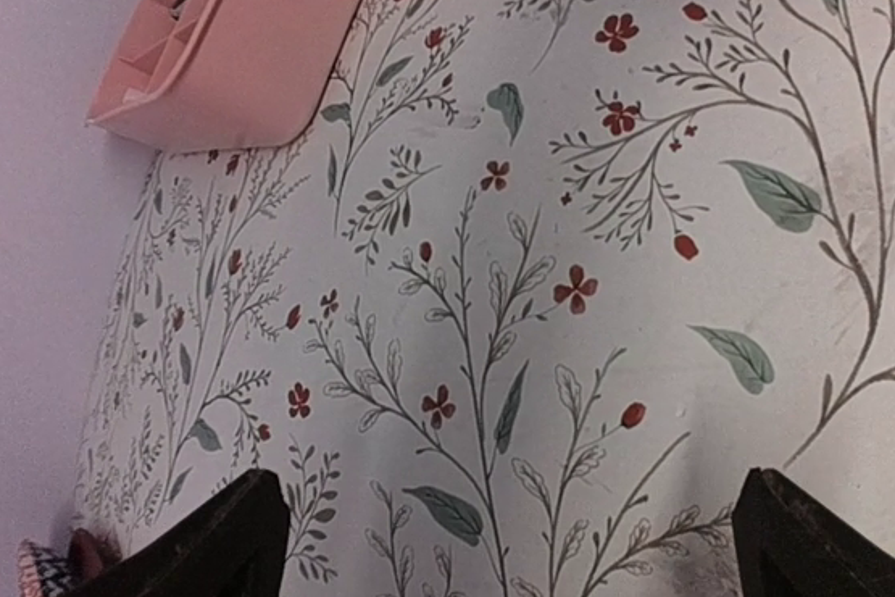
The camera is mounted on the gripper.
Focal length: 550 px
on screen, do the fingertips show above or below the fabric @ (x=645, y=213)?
below
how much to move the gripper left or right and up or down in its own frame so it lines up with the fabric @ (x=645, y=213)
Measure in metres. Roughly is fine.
0.04 metres to the right and 0.02 metres up
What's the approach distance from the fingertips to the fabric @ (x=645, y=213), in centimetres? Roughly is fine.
~8 centimetres
